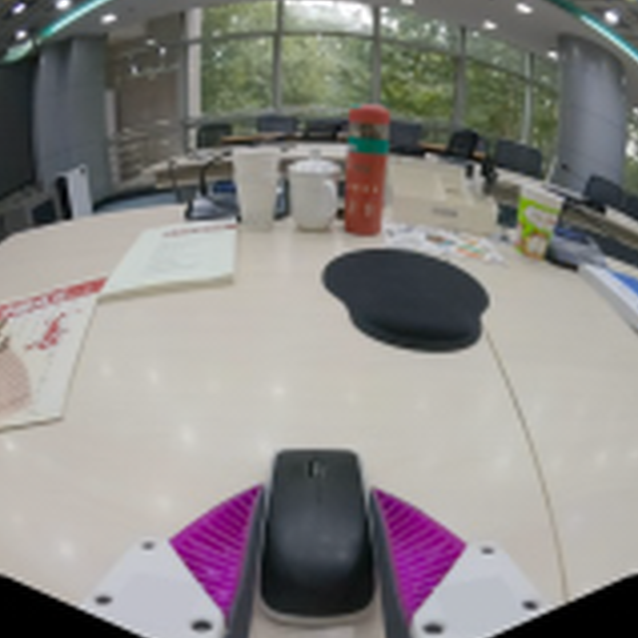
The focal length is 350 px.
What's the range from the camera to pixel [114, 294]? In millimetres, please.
388 mm
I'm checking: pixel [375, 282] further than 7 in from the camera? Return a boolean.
true
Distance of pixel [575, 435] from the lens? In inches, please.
8.9 in
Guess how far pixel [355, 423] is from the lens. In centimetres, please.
24.4 cm
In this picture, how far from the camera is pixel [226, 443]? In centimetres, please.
22.4 cm
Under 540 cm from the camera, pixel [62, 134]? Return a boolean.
true
